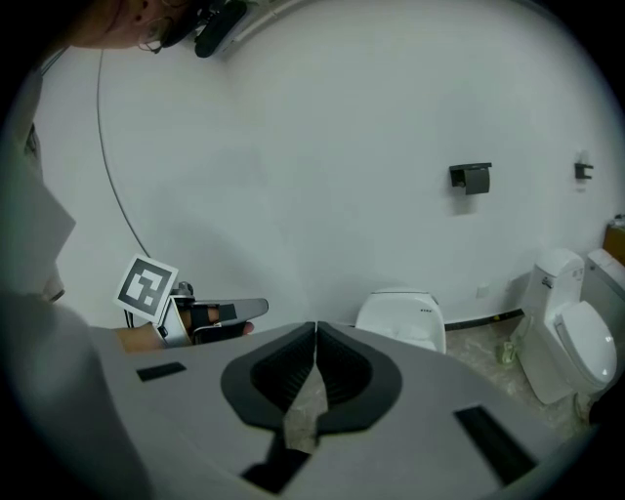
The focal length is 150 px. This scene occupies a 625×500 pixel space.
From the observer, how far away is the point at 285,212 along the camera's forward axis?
35.81 inches

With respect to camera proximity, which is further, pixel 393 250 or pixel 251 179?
pixel 251 179

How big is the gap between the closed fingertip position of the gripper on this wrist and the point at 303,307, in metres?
1.086

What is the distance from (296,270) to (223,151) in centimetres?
89.6

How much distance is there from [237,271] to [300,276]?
1.667 ft

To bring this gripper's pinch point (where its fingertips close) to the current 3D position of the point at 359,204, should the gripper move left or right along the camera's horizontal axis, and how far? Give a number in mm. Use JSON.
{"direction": "right", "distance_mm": 239}

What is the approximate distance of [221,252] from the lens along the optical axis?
0.610 meters

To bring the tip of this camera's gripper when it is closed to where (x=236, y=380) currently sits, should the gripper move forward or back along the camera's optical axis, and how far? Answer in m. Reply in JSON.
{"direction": "back", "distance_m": 0.065}

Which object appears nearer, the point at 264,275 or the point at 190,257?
the point at 190,257

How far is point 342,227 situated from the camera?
817 mm

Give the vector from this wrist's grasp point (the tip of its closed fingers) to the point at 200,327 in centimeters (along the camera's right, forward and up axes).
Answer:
(-12.0, 2.2, -3.2)

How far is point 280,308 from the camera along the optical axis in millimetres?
900

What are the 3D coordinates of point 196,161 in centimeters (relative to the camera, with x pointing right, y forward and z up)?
(-54.5, 51.0, 41.1)

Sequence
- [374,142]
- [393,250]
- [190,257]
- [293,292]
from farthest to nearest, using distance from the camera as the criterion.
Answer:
[293,292] → [393,250] → [374,142] → [190,257]

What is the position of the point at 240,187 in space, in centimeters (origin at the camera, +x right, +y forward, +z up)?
(-41.5, 73.7, 35.1)

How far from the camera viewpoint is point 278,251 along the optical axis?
961 mm

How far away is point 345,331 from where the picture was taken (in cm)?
8.6

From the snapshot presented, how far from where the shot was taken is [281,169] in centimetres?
79.7

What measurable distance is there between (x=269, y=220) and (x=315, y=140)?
1.854 feet

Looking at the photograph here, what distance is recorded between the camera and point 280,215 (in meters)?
0.931

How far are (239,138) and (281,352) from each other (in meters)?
1.085

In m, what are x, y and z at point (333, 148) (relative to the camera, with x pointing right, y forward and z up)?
(0.093, 0.657, 0.515)

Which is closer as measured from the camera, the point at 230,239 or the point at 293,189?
the point at 230,239

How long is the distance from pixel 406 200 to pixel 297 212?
1.995 feet

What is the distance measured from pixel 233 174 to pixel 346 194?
2.049ft

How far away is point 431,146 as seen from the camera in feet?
1.591

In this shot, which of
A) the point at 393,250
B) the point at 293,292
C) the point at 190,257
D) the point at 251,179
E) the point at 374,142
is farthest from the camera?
the point at 293,292
